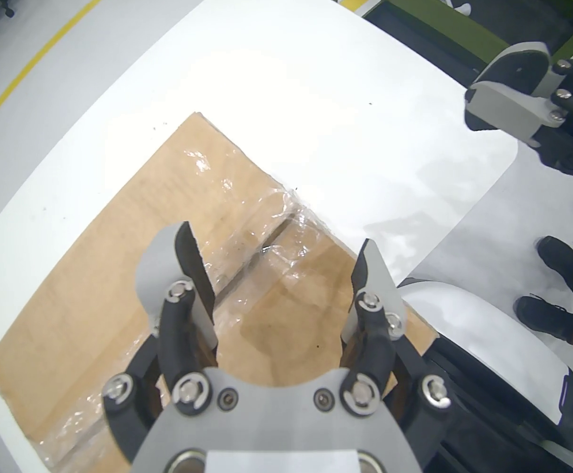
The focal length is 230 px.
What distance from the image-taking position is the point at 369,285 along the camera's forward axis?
0.306 feet

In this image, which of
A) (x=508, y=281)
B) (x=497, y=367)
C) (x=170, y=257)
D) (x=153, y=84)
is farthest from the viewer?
(x=508, y=281)

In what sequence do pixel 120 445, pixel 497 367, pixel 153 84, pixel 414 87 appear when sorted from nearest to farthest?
1. pixel 120 445
2. pixel 414 87
3. pixel 153 84
4. pixel 497 367

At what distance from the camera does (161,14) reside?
1246mm

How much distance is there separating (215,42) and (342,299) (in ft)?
1.60

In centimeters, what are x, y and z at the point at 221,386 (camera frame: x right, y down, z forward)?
(-1.8, 4.1, 5.9)

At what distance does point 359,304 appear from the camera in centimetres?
8.5

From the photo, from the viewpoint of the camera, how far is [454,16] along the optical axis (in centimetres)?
52.5

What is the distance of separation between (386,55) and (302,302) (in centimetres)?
41.8

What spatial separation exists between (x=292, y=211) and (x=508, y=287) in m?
1.13

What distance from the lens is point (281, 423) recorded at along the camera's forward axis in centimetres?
5.4

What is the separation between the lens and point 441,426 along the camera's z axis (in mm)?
61

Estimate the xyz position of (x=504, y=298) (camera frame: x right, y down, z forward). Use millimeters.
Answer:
(842, 239, 839)

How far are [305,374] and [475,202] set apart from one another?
1.055 feet

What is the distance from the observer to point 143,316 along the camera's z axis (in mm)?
157

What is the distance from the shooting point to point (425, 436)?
2.35 inches

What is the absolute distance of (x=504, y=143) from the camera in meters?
0.31

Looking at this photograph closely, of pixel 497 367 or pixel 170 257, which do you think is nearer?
pixel 170 257

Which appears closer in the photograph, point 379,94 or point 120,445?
point 120,445

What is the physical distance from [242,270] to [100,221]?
12.7 centimetres

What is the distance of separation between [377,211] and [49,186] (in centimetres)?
57.0

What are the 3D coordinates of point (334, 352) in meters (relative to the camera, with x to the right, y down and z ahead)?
(0.032, 0.077, 0.147)

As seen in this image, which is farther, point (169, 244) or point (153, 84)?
point (153, 84)
